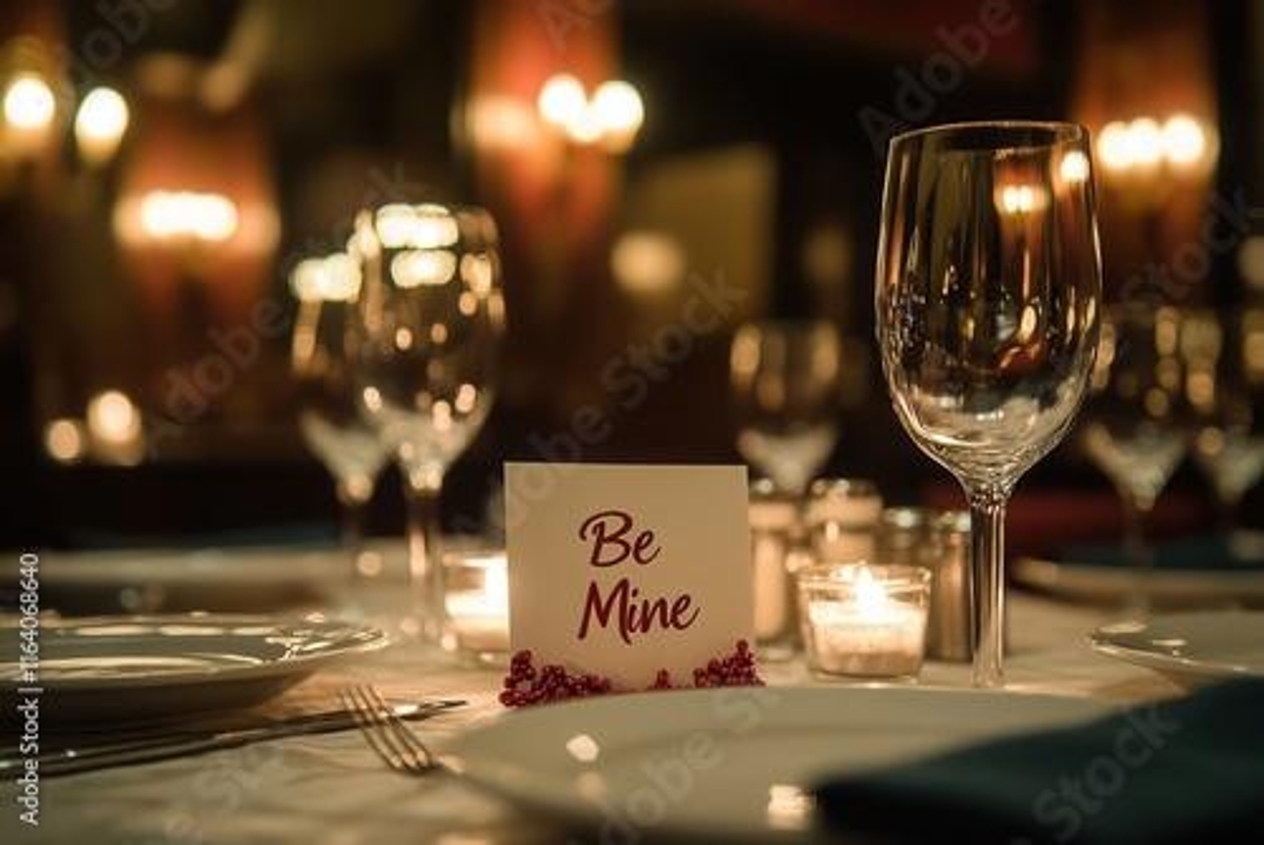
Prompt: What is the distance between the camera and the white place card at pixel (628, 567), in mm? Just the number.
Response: 947

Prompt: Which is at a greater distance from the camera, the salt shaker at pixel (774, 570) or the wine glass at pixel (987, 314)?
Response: salt shaker

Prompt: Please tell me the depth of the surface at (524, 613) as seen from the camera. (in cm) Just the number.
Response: 94.1

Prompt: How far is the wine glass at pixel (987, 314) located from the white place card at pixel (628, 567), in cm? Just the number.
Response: 18.7

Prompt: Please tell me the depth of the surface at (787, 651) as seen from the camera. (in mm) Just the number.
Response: 1073

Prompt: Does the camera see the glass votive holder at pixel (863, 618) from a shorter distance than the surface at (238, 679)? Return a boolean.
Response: False

